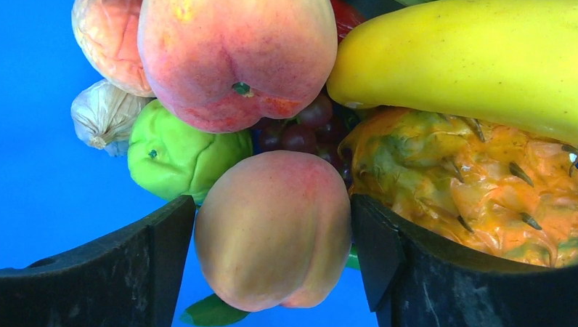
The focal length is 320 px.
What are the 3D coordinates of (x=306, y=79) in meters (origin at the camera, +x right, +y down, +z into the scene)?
(0.007, -0.031, 0.117)

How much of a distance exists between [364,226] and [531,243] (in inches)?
2.27

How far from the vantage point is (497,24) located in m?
0.08

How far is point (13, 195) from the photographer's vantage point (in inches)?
5.87

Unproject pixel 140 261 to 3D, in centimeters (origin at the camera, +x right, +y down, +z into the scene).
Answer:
(-4.2, 2.8, 8.9)

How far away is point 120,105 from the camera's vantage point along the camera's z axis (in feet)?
0.59

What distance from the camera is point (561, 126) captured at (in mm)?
81

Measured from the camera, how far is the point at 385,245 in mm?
98

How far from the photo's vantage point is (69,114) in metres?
0.18

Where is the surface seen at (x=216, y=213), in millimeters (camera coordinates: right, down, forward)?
(-29, 20, 125)

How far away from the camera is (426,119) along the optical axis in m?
0.12

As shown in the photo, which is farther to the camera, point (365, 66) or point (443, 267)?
point (365, 66)

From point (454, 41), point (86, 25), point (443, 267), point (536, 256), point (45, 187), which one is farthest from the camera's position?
point (45, 187)

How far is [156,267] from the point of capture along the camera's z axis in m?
0.10

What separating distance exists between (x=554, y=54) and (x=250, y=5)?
0.272 ft

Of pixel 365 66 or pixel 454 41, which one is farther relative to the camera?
pixel 365 66

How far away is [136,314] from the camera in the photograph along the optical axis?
0.284 feet

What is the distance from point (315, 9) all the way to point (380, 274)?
0.300 ft

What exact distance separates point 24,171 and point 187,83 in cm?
11.6

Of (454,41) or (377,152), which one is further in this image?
(377,152)

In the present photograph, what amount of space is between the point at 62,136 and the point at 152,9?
0.12 metres

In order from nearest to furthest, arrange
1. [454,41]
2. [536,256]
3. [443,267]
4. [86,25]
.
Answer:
[443,267] → [454,41] → [536,256] → [86,25]

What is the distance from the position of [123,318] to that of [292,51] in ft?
0.30
